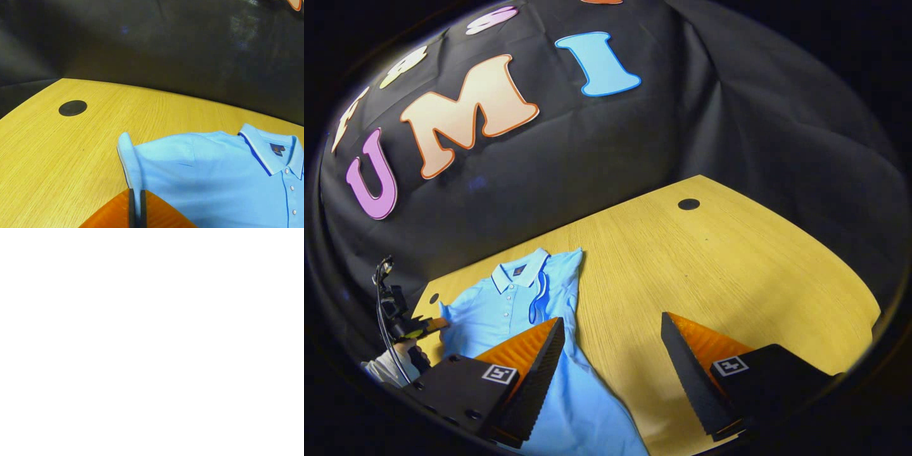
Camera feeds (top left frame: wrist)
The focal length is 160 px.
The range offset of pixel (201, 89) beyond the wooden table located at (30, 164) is 18 centimetres.
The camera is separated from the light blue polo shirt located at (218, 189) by 15 centimetres.
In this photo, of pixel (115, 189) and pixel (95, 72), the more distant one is pixel (95, 72).
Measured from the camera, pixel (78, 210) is 11 centimetres away.
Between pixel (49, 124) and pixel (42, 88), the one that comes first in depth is pixel (49, 124).
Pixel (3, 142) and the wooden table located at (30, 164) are 9 centimetres apart.
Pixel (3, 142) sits 16 centimetres from the camera.
